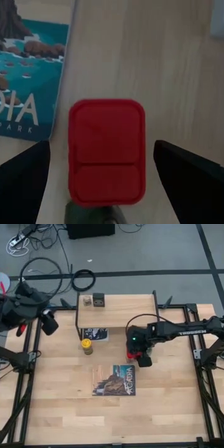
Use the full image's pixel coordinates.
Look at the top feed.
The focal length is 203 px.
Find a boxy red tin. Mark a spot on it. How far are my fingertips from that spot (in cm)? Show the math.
Where the fingertips would meet: at (103, 147), depth ≈ 10.9 cm
Boxy red tin: at (107, 151), depth ≈ 12.1 cm
Ahead = object depth - fingertip depth = 12.1 - 10.9 = 1.2 cm
Right of the fingertips ≈ 0.3 cm
Down from the fingertips ≈ 0.5 cm
Distance = √(ahead² + right² + down²) = √(1.2² + 0.3² + 0.5²) = 1.3 cm
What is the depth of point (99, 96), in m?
0.205
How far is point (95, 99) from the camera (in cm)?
12.4
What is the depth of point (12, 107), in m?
0.186
